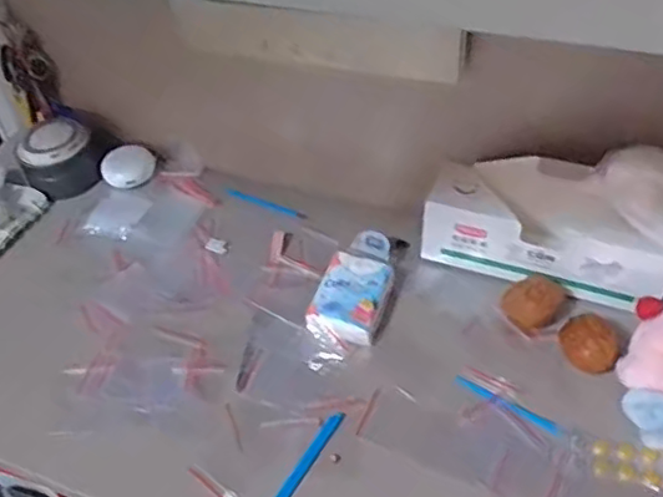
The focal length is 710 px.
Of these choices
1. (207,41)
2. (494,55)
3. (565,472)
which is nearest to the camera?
(565,472)

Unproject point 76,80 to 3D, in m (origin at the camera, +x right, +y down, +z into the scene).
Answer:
(-0.220, -0.145, 0.603)

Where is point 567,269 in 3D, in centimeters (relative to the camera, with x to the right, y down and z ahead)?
(16.7, 1.5, 50.7)

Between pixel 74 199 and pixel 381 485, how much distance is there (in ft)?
1.230

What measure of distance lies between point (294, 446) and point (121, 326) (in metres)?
0.167

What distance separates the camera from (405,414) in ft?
1.547

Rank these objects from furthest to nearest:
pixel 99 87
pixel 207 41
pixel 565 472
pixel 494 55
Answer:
pixel 99 87 → pixel 207 41 → pixel 494 55 → pixel 565 472

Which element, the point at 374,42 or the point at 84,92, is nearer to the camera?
the point at 374,42

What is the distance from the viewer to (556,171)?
1.555 ft

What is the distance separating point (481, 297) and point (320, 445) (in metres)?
0.170

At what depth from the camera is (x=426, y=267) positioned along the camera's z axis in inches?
22.00

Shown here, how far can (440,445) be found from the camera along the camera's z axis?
1.488ft

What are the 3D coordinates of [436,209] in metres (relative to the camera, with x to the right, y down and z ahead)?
(0.077, -0.028, 0.522)

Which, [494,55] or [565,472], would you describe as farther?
[494,55]

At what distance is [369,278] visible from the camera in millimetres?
528

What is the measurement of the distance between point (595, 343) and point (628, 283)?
0.181 feet

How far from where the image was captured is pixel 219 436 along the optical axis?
46.3cm

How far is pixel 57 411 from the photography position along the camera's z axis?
0.496 meters

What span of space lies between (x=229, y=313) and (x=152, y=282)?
0.072 meters

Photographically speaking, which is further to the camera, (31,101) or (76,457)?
(31,101)

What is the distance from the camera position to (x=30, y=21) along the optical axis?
56.7cm

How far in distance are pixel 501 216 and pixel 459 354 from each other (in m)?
0.104

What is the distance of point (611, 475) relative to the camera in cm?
43.1
